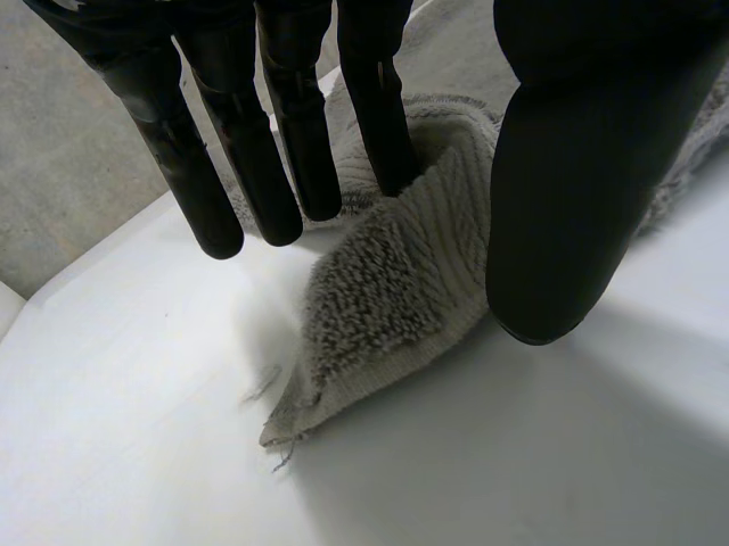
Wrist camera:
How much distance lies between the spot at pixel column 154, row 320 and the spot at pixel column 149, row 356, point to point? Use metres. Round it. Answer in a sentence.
The real-world distance between the spot at pixel column 154, row 320 and the spot at pixel column 149, row 356 is approximately 0.04 m.
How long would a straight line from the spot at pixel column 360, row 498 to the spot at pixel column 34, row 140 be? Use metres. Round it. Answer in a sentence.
distance from the spot at pixel column 360, row 498 to the spot at pixel column 34, row 140 is roughly 0.67 m
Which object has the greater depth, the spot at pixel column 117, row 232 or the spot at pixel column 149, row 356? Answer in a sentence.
Given the spot at pixel column 117, row 232 and the spot at pixel column 149, row 356, the farther one from the lens is the spot at pixel column 117, row 232.
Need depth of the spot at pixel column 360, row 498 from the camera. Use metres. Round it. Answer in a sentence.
In camera coordinates, the spot at pixel column 360, row 498 has a depth of 0.11 m.
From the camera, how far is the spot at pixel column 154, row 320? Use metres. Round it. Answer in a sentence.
From where the picture was taken, the spot at pixel column 154, row 320 is about 0.26 m away.
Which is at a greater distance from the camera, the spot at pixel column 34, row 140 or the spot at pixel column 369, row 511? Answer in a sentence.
Of the two, the spot at pixel column 34, row 140 and the spot at pixel column 369, row 511, the farther is the spot at pixel column 34, row 140.
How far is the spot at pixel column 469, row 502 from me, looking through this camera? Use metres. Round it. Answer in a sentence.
The camera sees the spot at pixel column 469, row 502 at a depth of 0.10 m.
